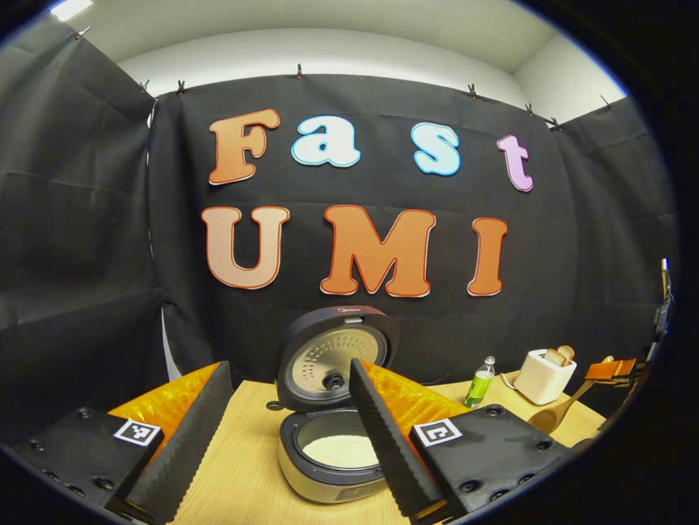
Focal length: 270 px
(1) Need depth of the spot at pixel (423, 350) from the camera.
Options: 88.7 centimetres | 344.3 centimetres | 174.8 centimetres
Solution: 88.7 centimetres
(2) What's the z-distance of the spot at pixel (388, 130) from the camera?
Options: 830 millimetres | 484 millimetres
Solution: 830 millimetres
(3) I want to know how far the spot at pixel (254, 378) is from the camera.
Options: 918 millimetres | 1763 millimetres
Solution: 918 millimetres
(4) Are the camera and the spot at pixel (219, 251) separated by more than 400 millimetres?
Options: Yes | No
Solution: Yes
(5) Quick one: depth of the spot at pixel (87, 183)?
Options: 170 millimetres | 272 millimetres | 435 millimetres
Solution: 435 millimetres
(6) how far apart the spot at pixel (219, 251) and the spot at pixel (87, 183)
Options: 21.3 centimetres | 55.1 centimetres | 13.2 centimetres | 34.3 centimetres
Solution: 55.1 centimetres
